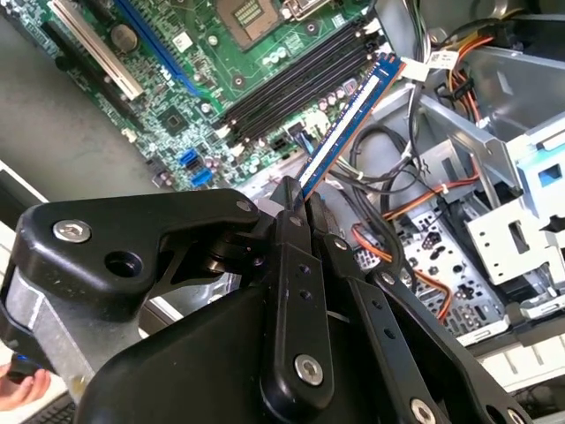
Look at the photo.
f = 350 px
the ram len ... 68 millimeters
distance camera to the ram ... 152 millimeters
